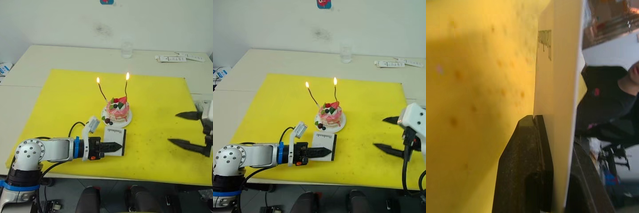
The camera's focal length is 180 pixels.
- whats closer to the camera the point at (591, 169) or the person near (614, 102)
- the point at (591, 169)
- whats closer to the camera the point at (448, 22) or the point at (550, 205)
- the point at (550, 205)
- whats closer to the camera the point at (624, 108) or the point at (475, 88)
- the point at (475, 88)
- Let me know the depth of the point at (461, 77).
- 107 millimetres
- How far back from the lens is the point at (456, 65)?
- 106 millimetres
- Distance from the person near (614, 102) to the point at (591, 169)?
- 978 millimetres
